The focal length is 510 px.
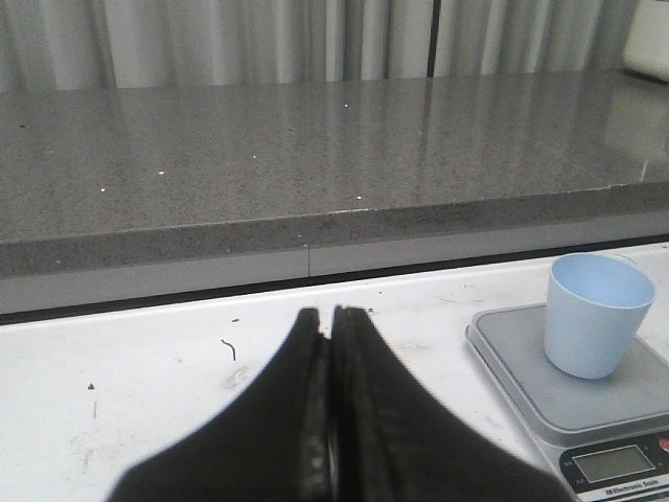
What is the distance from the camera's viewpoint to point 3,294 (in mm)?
530

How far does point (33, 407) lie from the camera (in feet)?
1.448

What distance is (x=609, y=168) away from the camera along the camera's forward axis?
679 mm

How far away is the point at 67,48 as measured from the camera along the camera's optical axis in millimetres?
1015

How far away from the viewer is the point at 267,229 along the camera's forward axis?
553 mm

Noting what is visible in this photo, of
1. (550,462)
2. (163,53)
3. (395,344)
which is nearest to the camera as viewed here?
(550,462)

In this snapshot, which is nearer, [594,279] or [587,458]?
[587,458]

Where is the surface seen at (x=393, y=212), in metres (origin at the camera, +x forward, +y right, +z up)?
(0.577, 0.066, 0.017)

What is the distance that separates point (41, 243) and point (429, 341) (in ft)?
1.301

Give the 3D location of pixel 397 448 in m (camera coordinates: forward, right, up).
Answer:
(0.066, 0.008, -0.028)

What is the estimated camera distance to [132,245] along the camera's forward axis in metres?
0.529

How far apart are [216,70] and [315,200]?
0.620 metres

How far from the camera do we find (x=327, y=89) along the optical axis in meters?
1.073

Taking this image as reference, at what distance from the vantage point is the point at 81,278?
0.539 m

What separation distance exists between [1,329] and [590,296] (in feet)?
1.856

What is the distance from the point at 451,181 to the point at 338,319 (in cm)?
54.7

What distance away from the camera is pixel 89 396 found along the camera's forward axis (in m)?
0.453

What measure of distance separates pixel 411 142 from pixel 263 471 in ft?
2.412

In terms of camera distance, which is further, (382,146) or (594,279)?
(382,146)

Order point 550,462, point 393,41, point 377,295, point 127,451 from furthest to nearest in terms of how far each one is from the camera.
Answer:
1. point 393,41
2. point 377,295
3. point 127,451
4. point 550,462

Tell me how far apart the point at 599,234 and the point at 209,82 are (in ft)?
2.672

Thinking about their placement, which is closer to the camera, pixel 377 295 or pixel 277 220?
pixel 277 220

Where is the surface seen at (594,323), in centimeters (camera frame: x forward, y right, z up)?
(38.5, 19.3, -7.1)
